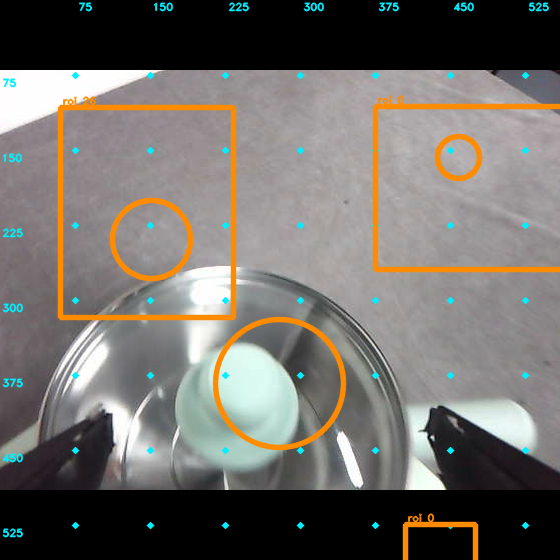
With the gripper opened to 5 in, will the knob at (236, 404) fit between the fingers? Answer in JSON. {"value": true}
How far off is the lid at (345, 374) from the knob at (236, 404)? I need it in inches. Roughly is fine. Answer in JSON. {"value_in": 3}
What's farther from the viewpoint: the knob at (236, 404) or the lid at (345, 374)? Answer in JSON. {"value": "lid"}
